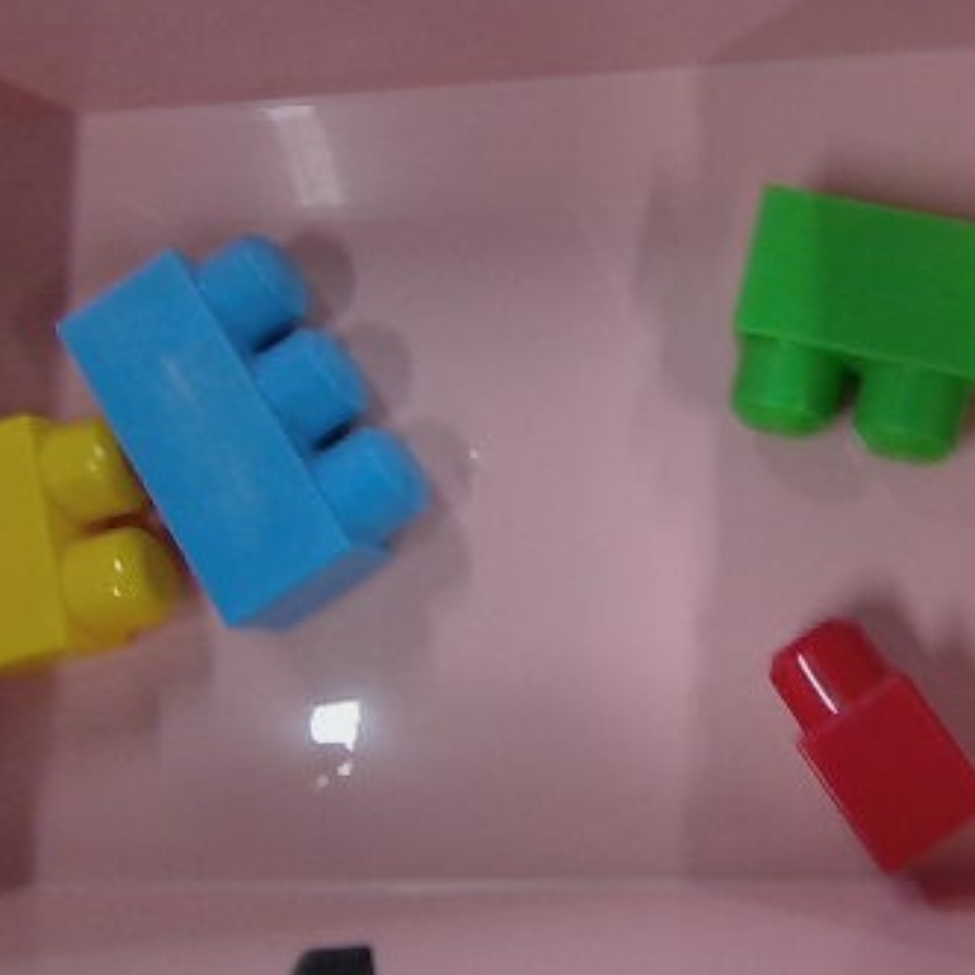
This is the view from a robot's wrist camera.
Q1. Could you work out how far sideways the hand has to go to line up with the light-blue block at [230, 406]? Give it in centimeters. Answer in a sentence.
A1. Laterally, the light-blue block at [230, 406] lies away from the gripper tips by 12.8 cm left.

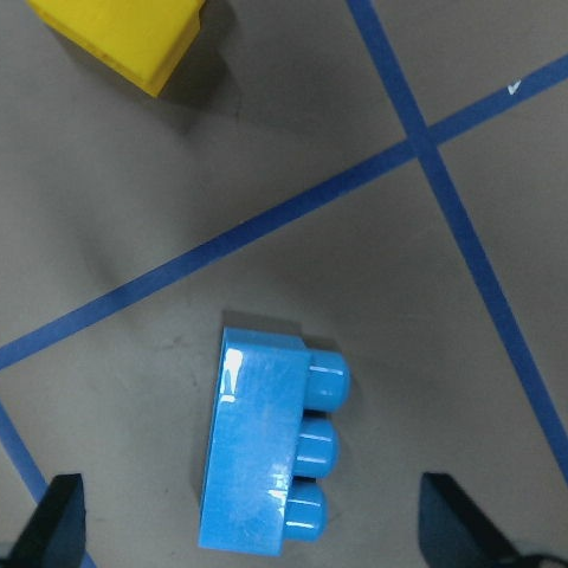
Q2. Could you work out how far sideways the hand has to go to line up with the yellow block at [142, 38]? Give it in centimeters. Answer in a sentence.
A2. Laterally, the yellow block at [142, 38] lies away from the gripper tips by 4.1 cm left.

